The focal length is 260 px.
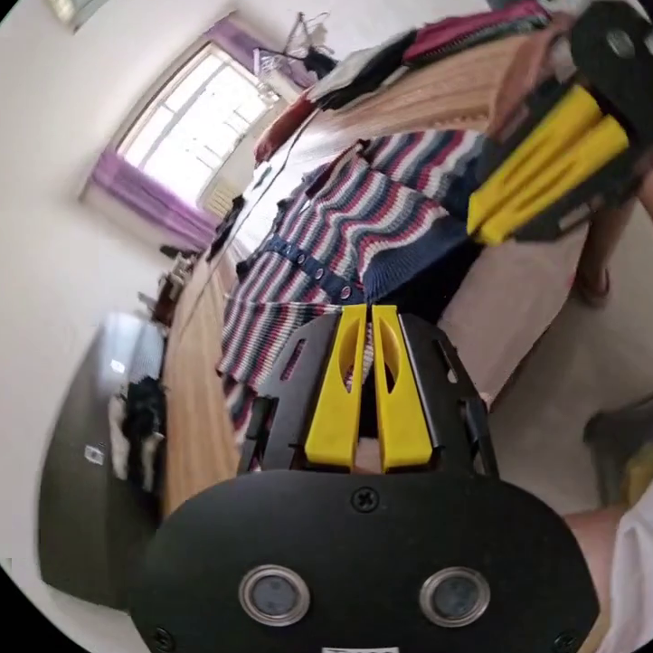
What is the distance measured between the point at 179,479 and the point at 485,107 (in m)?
1.49

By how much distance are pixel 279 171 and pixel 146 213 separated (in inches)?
201.42

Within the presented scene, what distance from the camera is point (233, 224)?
179.0cm

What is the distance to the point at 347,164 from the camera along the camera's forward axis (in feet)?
1.99

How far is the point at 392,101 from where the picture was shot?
1.971 feet

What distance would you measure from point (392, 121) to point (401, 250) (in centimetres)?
51.6

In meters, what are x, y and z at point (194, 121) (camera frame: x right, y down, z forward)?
(-3.163, -4.393, 4.159)

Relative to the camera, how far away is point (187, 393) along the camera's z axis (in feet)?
3.58

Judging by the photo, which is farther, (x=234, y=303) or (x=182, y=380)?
(x=182, y=380)

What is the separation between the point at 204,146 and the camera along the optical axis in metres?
4.55

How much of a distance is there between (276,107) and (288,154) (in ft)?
15.99

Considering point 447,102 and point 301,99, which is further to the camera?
point 301,99

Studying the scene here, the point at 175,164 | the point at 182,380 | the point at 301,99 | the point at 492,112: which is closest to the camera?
the point at 492,112

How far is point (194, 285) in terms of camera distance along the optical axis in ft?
6.94

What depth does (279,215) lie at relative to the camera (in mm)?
956

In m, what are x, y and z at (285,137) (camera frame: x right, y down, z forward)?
(-0.389, -1.527, 1.729)

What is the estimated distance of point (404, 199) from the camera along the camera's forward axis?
37.7 centimetres

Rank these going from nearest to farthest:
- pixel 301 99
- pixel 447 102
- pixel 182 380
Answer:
pixel 447 102 < pixel 182 380 < pixel 301 99

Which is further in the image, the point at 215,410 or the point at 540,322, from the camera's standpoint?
the point at 215,410

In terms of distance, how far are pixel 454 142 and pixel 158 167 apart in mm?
6574

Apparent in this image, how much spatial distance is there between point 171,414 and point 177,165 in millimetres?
5813

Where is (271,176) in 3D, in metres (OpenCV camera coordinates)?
(-0.390, -0.974, 1.498)

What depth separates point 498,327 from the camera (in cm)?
30.8
